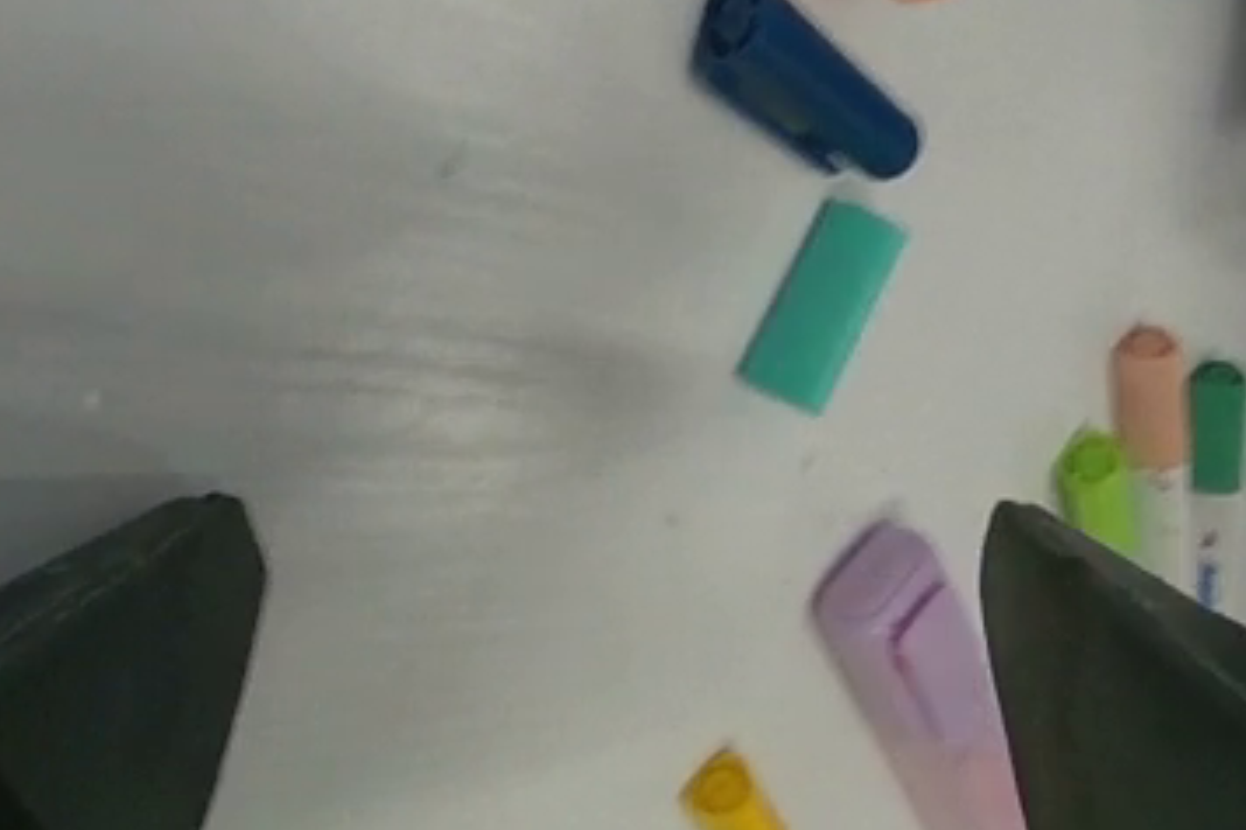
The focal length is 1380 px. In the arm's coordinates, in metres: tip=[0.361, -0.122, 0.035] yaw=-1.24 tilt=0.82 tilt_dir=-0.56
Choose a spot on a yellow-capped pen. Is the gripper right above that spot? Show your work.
Yellow-capped pen: at (726, 800)
Spot straight below the gripper: (466, 431)
Gap right in the image: about 0.044 m
Gap up in the image: about -0.079 m
Image right, in the arm's axes = (cos(yaw), sin(yaw)) = (cos(-1.24), sin(-1.24)) = (0.325, -0.946)
Image up, in the arm's axes = (-sin(yaw), cos(yaw)) = (0.946, 0.325)
Move = gap right * image right + gap up * image up = 0.044 * (0.325, -0.946) + (-0.079) * (0.946, 0.325) = (-0.060, -0.067) m
Goal = tip + move = (0.361, -0.122) + (-0.060, -0.067) = (0.301, -0.189) m
Distance to move = sqrt((-0.060)^2 + (-0.067)^2) = 0.090 m
Lined up (within 0.02 m)? 0.090 >= 0.02, so no
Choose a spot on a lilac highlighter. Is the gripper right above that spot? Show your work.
Lilac highlighter: at (897, 632)
Spot straight below the gripper: (466, 431)
Gap right in the image: about 0.072 m
Gap up in the image: about -0.054 m
Image right, in the arm's axes = (cos(yaw), sin(yaw)) = (cos(-1.24), sin(-1.24)) = (0.325, -0.946)
Image up, in the arm's axes = (-sin(yaw), cos(yaw)) = (0.946, 0.325)
Move = gap right * image right + gap up * image up = 0.072 * (0.325, -0.946) + (-0.054) * (0.946, 0.325) = (-0.028, -0.086) m
Goal = tip + move = (0.361, -0.122) + (-0.028, -0.086) = (0.333, -0.208) m
Distance to move = sqrt((-0.028)^2 + (-0.086)^2) = 0.090 m
Lined up (within 0.02 m)? 0.090 >= 0.02, so no
